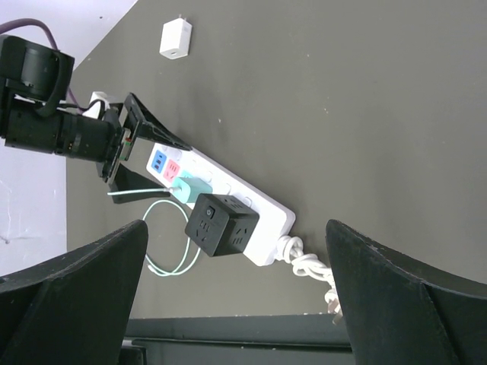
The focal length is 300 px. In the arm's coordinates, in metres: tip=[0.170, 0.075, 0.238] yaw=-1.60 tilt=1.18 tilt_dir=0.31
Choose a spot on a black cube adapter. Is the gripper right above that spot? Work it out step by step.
Black cube adapter: pixel (221, 224)
Going straight down, the gripper lands at: (370, 233)
Error right in the picture ≈ -0.140 m
Error up in the picture ≈ 0.011 m
Picture right, in the arm's axes = (cos(yaw), sin(yaw)) = (cos(-1.60), sin(-1.60)) = (-0.029, -1.000)
Picture up, in the arm's axes = (-sin(yaw), cos(yaw)) = (1.000, -0.029)
Move = error right * picture right + error up * picture up = -0.140 * (-0.029, -1.000) + 0.011 * (1.000, -0.029) = (0.015, 0.140) m
Target = tip + move = (0.170, 0.075) + (0.015, 0.140) = (0.185, 0.215) m
Distance to move = sqrt(0.015^2 + 0.140^2) = 0.141 m
Lined up (within 0.02 m)? 0.141 >= 0.02, so no
